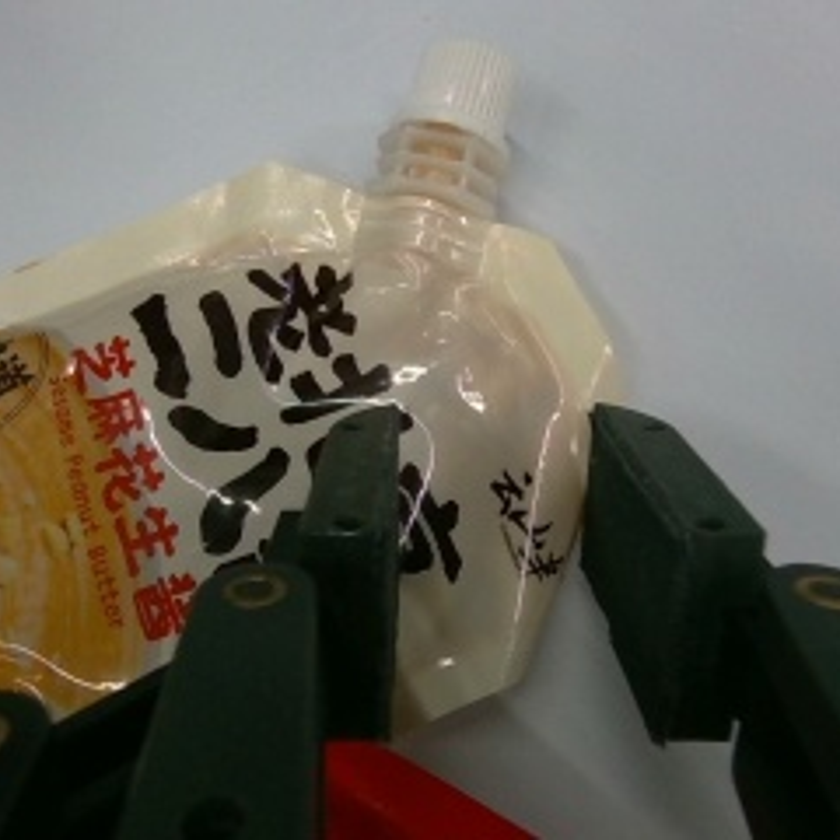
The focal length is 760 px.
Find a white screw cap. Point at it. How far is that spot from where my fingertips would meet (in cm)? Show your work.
Where the fingertips would meet: at (488, 477), depth: about 11.2 cm
White screw cap: at (463, 82), depth: about 12.1 cm
Forward = object depth - fingertip depth = 12.1 - 11.2 = 0.9 cm
Right of the fingertips: about -0.3 cm
Down from the fingertips: about -6.3 cm
Total distance = sqrt(forward^2 + right^2 + down^2) = sqrt(0.9^2 + (-0.3)^2 + (-6.3)^2) = 6.4 cm
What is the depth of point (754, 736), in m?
0.069
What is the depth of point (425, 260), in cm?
12.0
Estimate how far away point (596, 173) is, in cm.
13.4
